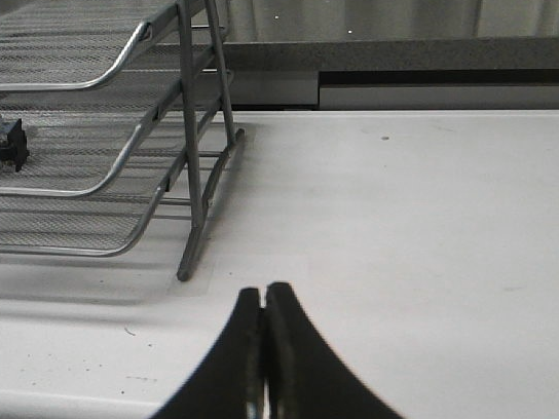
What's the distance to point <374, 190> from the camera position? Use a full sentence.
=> Relative to the camera, point <374, 190> sits at a depth of 499mm.
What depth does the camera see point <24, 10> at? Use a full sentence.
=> The estimated depth of point <24, 10> from the camera is 543mm.
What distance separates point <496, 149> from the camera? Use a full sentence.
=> Point <496, 149> has a depth from the camera of 564mm.
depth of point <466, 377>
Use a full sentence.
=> In camera coordinates, point <466, 377> has a depth of 311mm.
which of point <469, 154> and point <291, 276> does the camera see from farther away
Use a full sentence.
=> Between point <469, 154> and point <291, 276>, the one lying at greater depth is point <469, 154>.
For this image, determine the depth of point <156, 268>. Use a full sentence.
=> In this image, the depth of point <156, 268> is roughly 405mm.
